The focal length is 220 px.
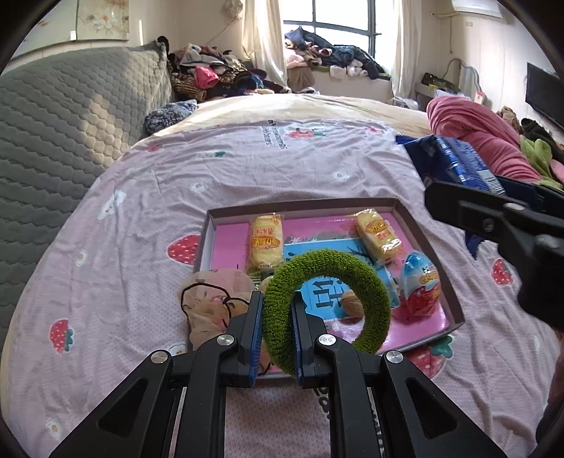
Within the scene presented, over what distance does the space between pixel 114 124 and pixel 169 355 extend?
3.190ft

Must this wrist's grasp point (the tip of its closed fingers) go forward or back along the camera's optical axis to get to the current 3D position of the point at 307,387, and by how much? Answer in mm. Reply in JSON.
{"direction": "back", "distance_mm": 63}

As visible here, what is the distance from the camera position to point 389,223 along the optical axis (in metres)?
0.32

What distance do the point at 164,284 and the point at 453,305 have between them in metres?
0.37

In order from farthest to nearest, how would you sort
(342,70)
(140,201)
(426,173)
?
1. (342,70)
2. (140,201)
3. (426,173)

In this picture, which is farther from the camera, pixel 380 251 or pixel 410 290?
pixel 380 251

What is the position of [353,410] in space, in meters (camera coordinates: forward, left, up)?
(0.045, -0.021, -0.048)

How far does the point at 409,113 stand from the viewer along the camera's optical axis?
1029mm

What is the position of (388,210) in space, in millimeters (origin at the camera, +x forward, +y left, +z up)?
(329, -183, 52)

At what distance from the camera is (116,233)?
12.47 inches

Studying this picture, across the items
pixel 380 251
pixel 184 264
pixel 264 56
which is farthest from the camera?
pixel 264 56

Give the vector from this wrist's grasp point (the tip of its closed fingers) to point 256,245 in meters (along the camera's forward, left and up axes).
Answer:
(0.131, 0.027, 0.030)

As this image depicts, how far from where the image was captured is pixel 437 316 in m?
0.20

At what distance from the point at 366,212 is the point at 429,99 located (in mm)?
2978

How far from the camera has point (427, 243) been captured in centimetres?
25.3

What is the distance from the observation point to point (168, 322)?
0.22m

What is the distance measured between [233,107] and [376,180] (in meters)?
0.91

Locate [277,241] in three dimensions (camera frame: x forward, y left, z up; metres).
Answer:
(0.266, 0.001, 0.000)

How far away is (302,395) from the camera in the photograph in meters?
0.17

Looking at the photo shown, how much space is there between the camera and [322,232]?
309 millimetres

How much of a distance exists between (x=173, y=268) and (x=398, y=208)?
355 mm

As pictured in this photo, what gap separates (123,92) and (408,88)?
2.97 meters

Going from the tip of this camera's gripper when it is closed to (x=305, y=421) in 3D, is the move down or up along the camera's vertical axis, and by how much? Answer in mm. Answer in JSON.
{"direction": "down", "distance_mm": 132}

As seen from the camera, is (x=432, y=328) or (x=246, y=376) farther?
(x=432, y=328)

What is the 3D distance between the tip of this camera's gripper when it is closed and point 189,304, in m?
0.10

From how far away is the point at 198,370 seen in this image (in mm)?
61

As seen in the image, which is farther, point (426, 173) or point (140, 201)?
point (140, 201)
